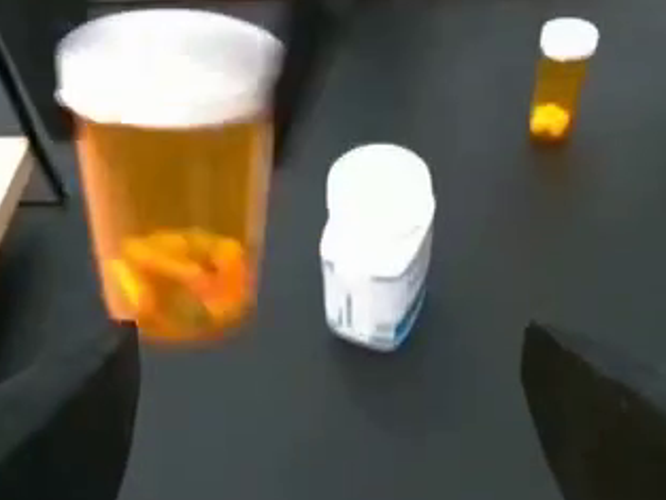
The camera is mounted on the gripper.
Q: Passing an item from the spot of the white bottle at (381, 205) to the spot of the round white cap at (567, 32), which image direction does it move: right or left?
A: Right
Q: From the camera's view, the white bottle at (381, 205) is not on which side of the round white cap at (567, 32): left or right?
A: Right
